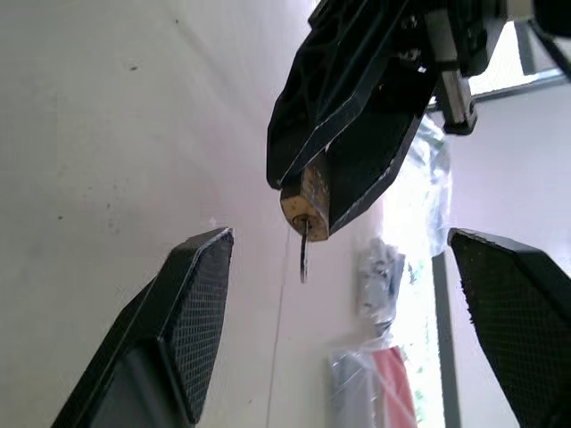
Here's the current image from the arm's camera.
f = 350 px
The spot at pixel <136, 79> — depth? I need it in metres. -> Approx. 0.185 metres
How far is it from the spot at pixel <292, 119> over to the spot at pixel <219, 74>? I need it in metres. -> Approx. 0.186 metres
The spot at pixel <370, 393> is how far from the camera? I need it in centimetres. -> Approx. 33.0 centimetres
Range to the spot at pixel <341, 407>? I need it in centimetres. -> Approx. 31.9 centimetres
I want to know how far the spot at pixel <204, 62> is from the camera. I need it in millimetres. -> Approx. 243 millimetres
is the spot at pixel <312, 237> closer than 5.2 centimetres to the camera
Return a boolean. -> False
